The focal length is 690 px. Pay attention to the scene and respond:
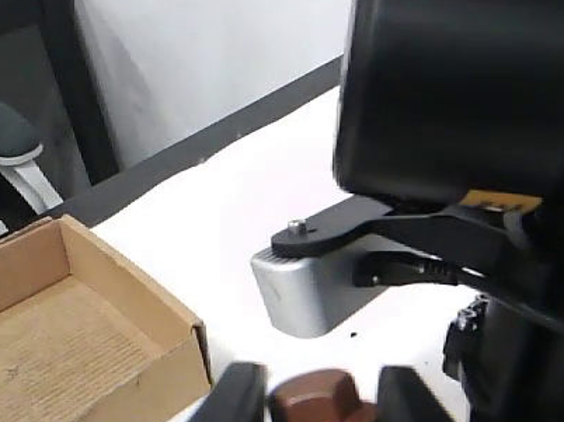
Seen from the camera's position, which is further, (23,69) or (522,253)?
(23,69)

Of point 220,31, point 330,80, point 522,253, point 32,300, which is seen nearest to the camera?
point 522,253

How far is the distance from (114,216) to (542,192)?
1.283ft

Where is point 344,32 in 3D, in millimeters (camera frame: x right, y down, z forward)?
(82, -232, 908)

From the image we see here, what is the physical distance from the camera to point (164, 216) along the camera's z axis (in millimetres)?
489

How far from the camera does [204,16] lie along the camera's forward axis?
1097mm

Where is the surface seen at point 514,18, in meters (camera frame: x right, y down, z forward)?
(0.045, -0.037, 0.134)

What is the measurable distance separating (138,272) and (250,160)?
0.198 meters

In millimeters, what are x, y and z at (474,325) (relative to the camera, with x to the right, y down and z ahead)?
(58, 34, 205)

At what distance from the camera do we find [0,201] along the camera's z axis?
0.954 metres

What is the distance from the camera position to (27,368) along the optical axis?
1.234 feet

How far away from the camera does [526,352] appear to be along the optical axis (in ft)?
0.575

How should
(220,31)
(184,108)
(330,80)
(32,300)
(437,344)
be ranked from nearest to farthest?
(437,344) < (32,300) < (330,80) < (220,31) < (184,108)

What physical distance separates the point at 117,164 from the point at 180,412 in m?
1.319

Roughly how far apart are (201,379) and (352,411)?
0.765ft

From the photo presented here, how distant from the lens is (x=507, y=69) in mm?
136

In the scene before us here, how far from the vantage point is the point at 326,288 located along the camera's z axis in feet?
0.641

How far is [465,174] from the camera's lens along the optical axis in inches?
5.90

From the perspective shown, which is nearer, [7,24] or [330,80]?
[330,80]

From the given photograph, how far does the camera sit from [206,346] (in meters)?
0.331

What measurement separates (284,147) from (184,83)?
72.6 cm

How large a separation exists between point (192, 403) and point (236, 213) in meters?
0.168

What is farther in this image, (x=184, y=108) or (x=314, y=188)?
(x=184, y=108)
